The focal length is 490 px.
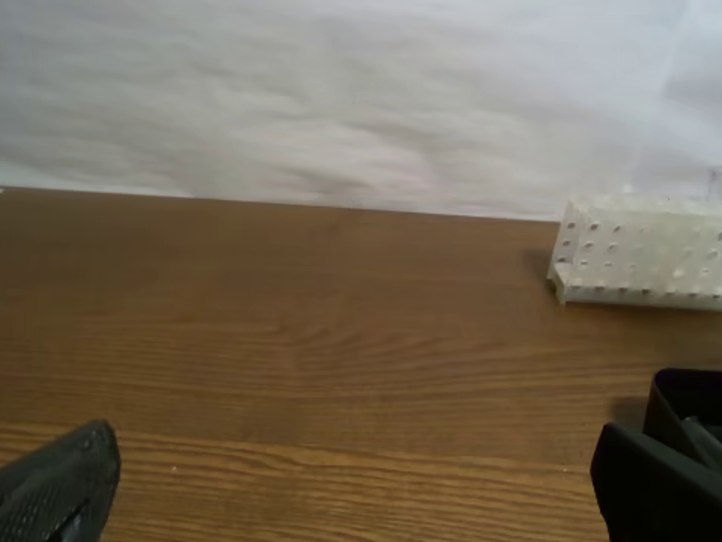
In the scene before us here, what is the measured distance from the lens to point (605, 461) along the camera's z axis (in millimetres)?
91

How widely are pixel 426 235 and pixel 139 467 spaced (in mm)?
394

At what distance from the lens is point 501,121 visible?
1.887ft

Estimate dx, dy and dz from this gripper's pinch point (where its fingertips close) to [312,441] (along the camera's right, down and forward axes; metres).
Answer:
(-0.030, 0.074, 0.217)

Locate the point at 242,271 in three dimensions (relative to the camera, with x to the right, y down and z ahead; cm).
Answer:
(-11.9, 0.1, 49.1)

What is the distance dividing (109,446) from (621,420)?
0.346 metres

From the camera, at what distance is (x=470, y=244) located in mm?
566

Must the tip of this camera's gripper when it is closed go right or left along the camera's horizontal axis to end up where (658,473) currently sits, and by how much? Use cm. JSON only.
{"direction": "right", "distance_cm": 4.8}

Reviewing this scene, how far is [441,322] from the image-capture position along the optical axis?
43.3cm

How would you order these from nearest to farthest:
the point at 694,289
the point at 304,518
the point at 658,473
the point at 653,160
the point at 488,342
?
the point at 658,473
the point at 304,518
the point at 488,342
the point at 694,289
the point at 653,160

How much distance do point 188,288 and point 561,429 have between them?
338 mm

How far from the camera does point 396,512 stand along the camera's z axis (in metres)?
0.272

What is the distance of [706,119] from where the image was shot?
559mm

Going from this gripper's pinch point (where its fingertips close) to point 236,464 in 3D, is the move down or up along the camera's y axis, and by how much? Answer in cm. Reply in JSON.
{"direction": "down", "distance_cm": 8.2}

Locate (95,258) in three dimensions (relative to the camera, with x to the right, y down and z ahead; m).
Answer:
(-0.277, -0.013, 0.502)

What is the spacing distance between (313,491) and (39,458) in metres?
0.228

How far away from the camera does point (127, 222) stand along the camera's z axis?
577 mm

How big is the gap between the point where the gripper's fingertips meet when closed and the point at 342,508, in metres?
0.203

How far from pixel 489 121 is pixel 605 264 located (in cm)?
22.2

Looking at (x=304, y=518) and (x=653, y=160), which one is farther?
(x=653, y=160)

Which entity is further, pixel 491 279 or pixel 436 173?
pixel 436 173

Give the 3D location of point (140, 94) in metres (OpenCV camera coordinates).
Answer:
(-0.268, -0.215, 0.586)

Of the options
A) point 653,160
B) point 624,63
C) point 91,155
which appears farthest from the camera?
point 91,155

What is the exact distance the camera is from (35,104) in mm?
601

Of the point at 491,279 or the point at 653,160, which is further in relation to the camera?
the point at 653,160

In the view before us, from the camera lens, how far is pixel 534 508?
27.8 centimetres

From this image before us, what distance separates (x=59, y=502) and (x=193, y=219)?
1.792ft
